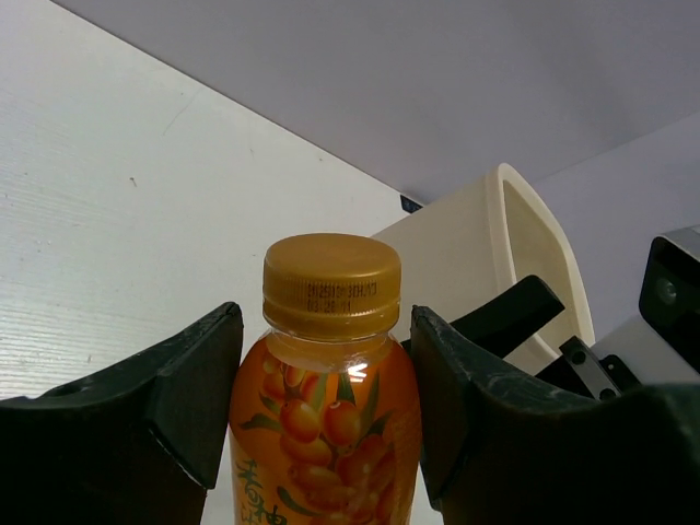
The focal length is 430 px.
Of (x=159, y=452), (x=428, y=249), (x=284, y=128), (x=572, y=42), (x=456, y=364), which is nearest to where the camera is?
(x=159, y=452)

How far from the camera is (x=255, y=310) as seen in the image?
0.48 metres

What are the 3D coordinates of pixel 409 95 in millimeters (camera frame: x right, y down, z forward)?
(92, -232, 580)

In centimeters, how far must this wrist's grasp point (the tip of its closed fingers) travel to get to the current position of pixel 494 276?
25.9

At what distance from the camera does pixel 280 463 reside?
105 mm

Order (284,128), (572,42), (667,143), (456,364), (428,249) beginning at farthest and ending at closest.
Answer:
(667,143) → (284,128) → (572,42) → (428,249) → (456,364)

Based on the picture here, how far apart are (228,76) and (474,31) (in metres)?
0.30

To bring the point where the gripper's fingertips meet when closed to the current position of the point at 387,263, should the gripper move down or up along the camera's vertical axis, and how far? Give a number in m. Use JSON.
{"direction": "up", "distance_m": 0.018}

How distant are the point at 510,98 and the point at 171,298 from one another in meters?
0.52

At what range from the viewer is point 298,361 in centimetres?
11.0

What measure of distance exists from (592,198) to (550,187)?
0.08 metres

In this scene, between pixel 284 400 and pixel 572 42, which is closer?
pixel 284 400

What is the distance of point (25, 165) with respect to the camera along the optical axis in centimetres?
35.6

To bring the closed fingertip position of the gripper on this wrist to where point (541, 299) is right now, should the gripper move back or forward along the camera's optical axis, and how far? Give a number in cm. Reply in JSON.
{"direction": "forward", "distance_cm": 3.8}

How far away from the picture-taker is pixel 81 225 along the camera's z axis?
0.37m

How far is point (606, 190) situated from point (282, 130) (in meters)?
0.55

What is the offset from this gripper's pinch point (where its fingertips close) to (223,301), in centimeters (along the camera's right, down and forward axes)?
(-12.0, 2.0, 30.6)

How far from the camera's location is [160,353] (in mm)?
96

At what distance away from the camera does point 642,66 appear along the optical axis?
56.4 cm

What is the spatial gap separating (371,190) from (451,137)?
0.15 metres

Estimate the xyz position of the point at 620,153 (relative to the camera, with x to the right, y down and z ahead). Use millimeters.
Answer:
(470, -190, 715)

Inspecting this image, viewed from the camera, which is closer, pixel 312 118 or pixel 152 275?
pixel 152 275

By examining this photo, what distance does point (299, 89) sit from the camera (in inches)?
21.74

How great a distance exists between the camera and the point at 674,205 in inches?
25.49

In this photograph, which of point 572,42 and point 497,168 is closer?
point 497,168

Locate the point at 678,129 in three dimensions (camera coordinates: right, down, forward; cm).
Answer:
(52.7, -21.5, 66.5)

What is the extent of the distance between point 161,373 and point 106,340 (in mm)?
323
